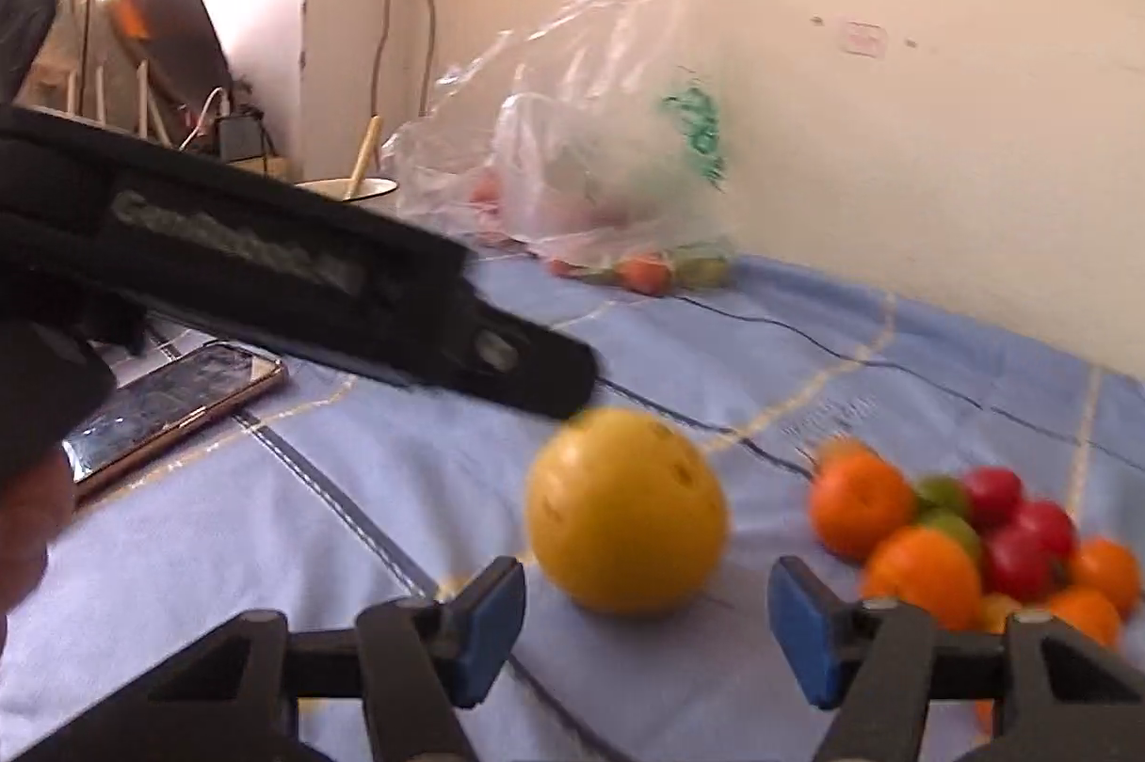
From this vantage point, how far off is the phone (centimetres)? 29.5
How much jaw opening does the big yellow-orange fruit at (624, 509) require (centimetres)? 6.2
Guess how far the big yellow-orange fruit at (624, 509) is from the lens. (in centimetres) 18.9
